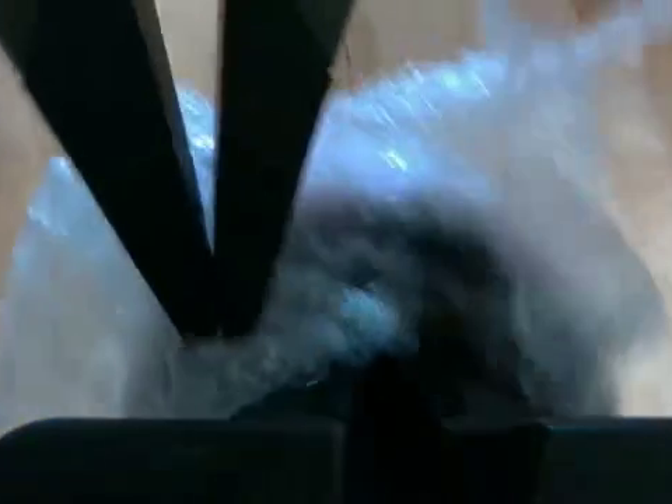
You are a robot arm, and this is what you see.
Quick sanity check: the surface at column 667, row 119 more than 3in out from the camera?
yes

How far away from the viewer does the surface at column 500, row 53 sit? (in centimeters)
about 16.9cm

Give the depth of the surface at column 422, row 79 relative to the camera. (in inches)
about 6.5in

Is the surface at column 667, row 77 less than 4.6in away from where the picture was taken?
no

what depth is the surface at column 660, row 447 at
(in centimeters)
about 3.5cm

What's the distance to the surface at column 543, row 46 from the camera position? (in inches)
about 6.7in

